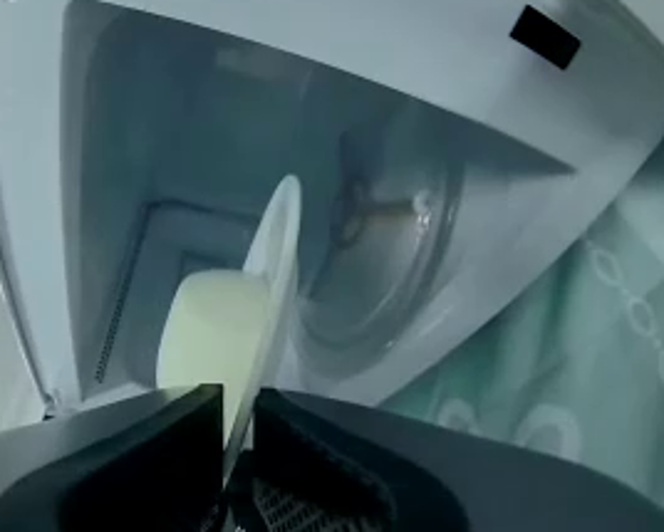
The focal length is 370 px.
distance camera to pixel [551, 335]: 16.2 cm
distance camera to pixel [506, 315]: 18.5 cm
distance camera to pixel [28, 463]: 5.2 cm
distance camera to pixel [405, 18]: 7.5 cm
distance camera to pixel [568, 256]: 15.9 cm
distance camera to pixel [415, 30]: 7.8 cm
